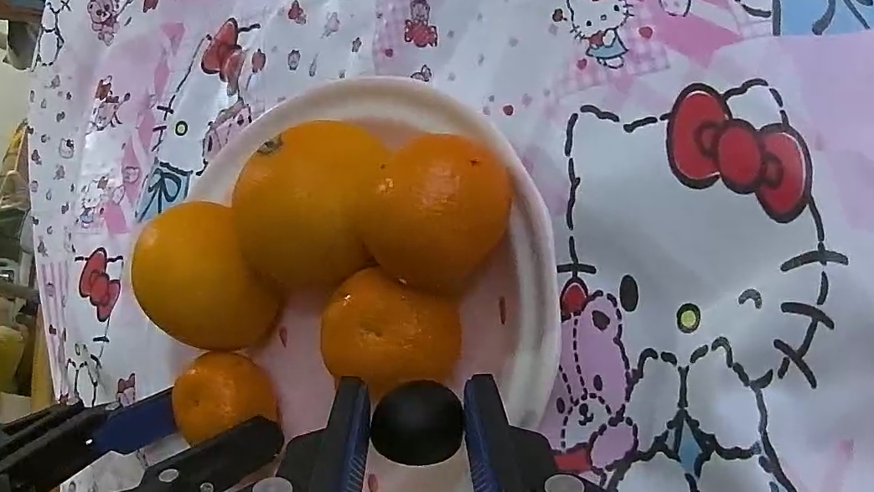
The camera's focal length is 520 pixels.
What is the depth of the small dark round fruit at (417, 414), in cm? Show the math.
Physical size ≈ 2.0 cm
Edges: (417, 381), (417, 465)
Size in the image = 465 - 381 = 84 px
Distance from the camera = focal length · physical size / size in the image = 520 · 2.0 / 84 = 12.4 cm
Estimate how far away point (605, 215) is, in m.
0.141
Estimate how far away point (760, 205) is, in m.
0.110
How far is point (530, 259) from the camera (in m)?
0.141
